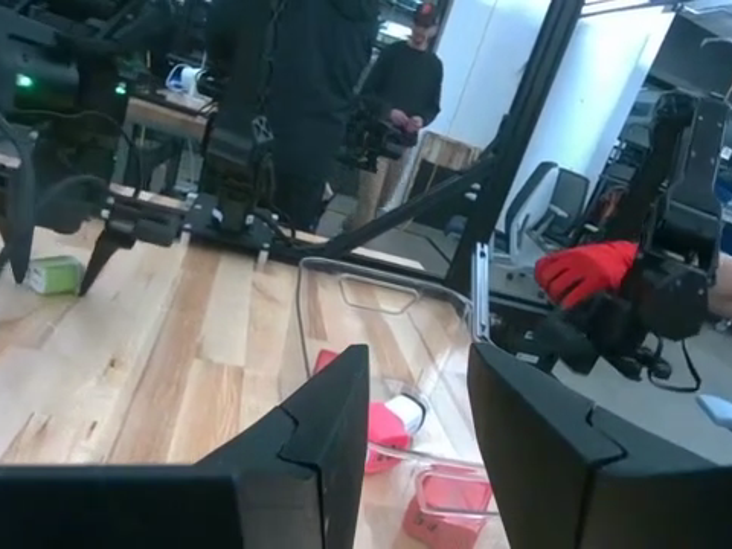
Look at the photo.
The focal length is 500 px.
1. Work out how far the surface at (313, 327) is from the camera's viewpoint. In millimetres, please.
573 millimetres
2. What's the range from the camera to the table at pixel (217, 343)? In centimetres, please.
47.6 centimetres
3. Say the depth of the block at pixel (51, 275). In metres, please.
0.457 metres
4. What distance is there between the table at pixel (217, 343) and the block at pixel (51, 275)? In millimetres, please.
161 millimetres
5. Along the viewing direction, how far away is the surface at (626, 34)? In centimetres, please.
433.5 centimetres
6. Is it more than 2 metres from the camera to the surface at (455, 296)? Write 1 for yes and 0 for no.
0
